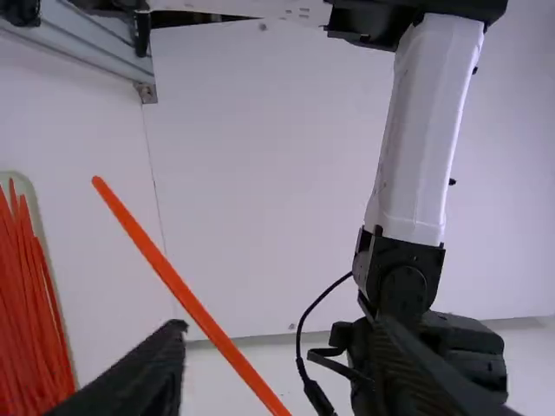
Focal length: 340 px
viewer distance to pixel 245,333: 91.0 cm
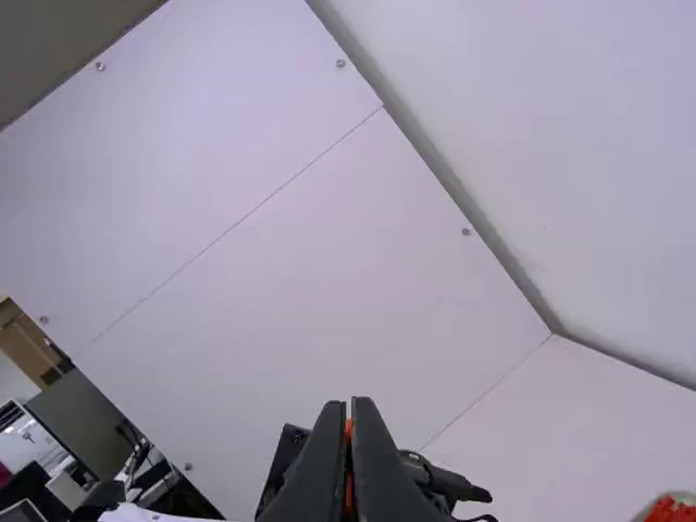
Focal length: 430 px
viewer distance to pixel 672,294: 54.3 cm
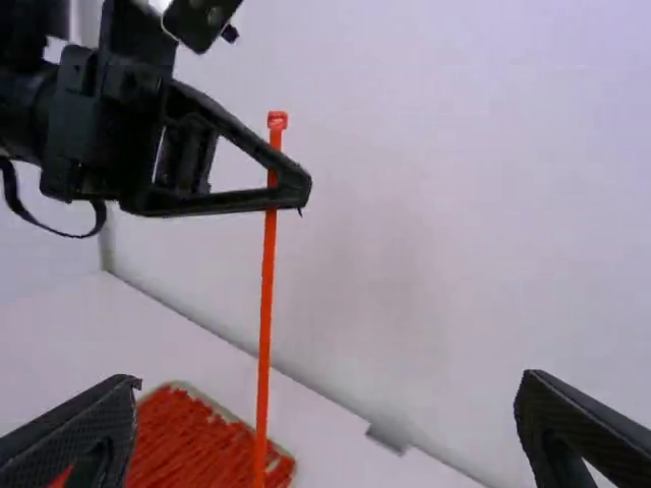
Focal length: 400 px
viewer distance to pixel 616,128: 41.1 cm
